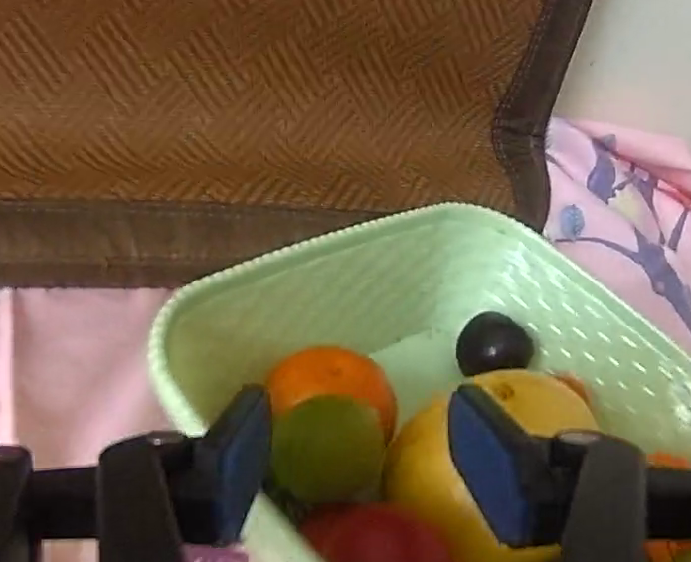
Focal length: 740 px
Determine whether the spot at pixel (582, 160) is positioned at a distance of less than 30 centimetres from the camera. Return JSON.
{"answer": false}
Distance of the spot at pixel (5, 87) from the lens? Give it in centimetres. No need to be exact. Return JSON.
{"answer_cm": 28}
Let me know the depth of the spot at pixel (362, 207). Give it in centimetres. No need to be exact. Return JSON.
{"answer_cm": 34}
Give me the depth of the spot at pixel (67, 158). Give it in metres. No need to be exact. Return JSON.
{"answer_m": 0.29}
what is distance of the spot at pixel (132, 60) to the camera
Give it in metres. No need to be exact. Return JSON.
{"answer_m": 0.30}
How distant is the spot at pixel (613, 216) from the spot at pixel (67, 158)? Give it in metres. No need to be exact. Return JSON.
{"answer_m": 0.28}
